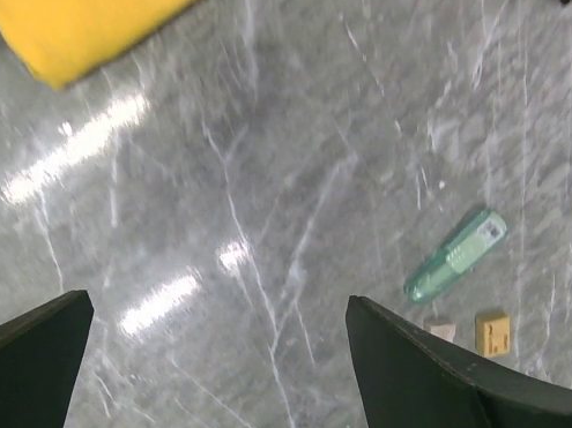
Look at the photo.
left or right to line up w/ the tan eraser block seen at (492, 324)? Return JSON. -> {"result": "right"}
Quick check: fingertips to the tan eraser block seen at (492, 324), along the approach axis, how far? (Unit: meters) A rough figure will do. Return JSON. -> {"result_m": 0.10}
